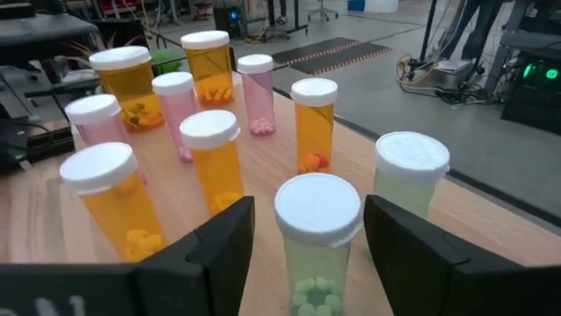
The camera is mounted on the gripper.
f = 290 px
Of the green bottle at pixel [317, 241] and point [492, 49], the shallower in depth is the green bottle at pixel [317, 241].
